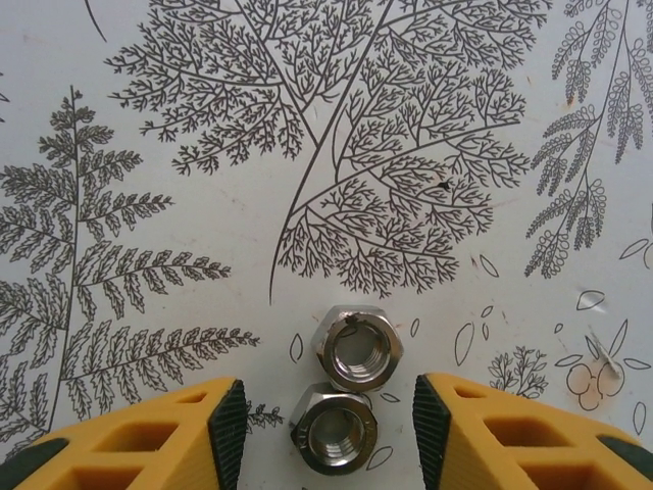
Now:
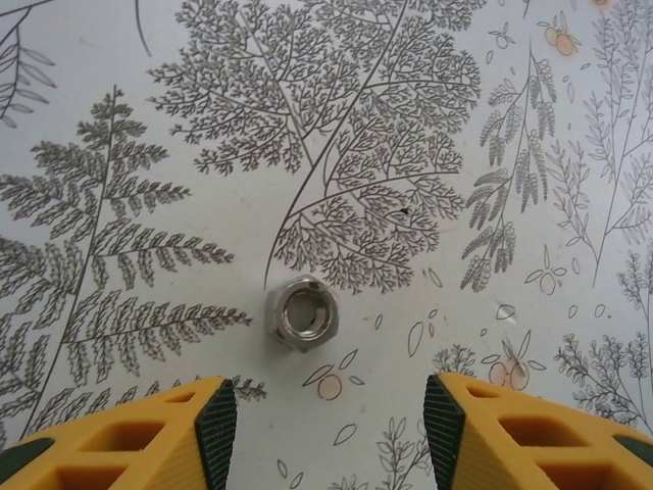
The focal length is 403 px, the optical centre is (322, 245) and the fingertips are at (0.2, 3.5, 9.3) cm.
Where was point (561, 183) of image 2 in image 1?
out of view
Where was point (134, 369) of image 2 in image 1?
[136, 401]
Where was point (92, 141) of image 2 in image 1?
[56, 157]
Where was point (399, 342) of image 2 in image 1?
[442, 349]
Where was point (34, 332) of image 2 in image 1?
[31, 371]
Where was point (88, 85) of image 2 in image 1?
[42, 91]
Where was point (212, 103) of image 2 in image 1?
[186, 86]
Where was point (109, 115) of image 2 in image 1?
[71, 124]
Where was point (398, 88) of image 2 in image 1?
[428, 18]
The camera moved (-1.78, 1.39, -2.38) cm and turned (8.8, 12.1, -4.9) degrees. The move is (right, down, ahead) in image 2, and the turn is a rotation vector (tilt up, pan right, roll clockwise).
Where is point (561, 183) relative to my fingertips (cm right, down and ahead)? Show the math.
Same point in image 1: out of view, so can't triangulate
Estimated depth ≈ 16.2 cm
Right of the camera = (x - centre x) * depth / focal length = (561 - 322) * 16.2 / 403 = 9.6 cm
Down from the camera = (y - centre y) * depth / focal length = (183 - 245) * 16.2 / 403 = -2.5 cm
From the fingertips = (right, down, depth) - fingertips = (9.6, -2.5, 16.2) - (0.2, 3.5, 9.3) = (9.4, -6.0, 6.9) cm
Between the fingers? no
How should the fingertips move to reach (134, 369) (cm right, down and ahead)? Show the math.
Same point in image 1: (136, 401)
Lens distortion: small
Corrected for the turn = (136, 401) rotated by (-8.8, -12.1, 4.9) degrees = (-22, 482)
Parallax in x = -22 - 134 = -156 px
Pixels from centre = -22 - 322 = -344 px
Depth = (focal length * move right - pixels from centre * move ahead) / parallax = (403 * (-1.78) - (-344) * (-2.38)) / (-156) = (-717.34 - 818.72) / (-156) = -1536.06 / (-156) = 9.8 cm
Right of the camera = (x - centre x) * depth / focal length = (134 - 322) * 9.8 / 403 = -4.6 cm
Down from the camera = (y - centre y) * depth / focal length = (369 - 245) * 9.8 / 403 = 3.0 cm
From the fingertips = (right, down, depth) - fingertips = (-4.6, 3.0, 9.8) - (0.2, 3.5, 9.3) = (-4.8, -0.5, 0.5) cm
Between the fingers? maybe
